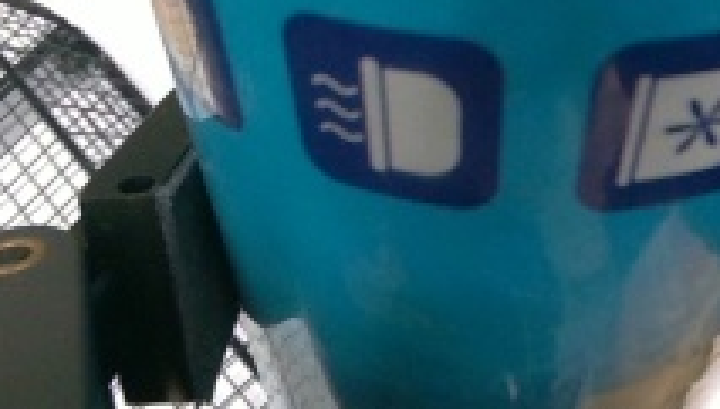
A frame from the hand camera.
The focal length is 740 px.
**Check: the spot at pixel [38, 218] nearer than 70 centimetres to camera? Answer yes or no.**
yes

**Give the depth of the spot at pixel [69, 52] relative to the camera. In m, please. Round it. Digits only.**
0.35

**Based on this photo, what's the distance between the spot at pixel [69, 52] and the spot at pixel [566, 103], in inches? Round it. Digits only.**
13

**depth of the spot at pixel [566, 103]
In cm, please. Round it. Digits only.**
5

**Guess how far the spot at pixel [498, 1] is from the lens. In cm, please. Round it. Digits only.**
4

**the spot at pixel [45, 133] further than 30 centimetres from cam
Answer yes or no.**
yes

